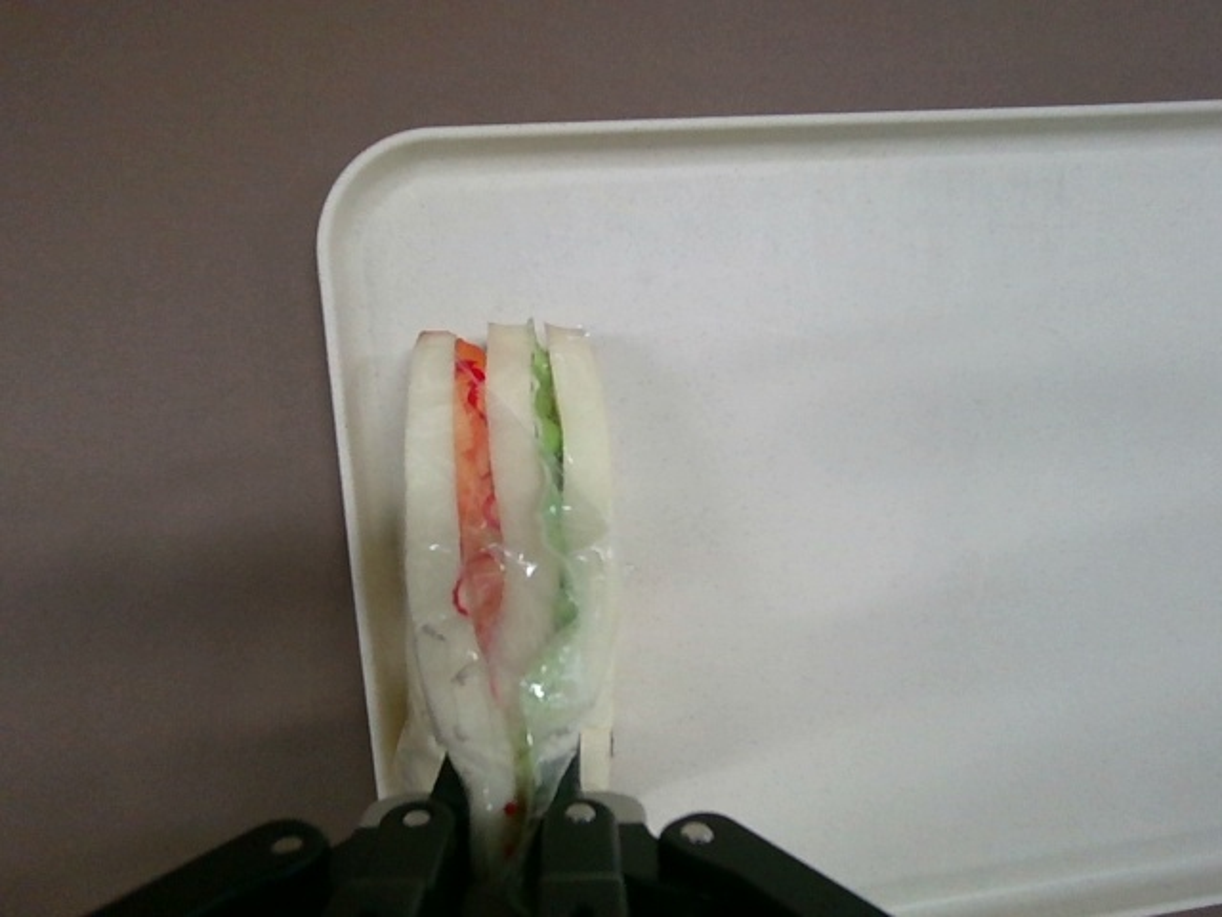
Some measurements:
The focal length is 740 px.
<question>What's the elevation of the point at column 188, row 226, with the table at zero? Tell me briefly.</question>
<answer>The point at column 188, row 226 is 0 millimeters above the table.</answer>
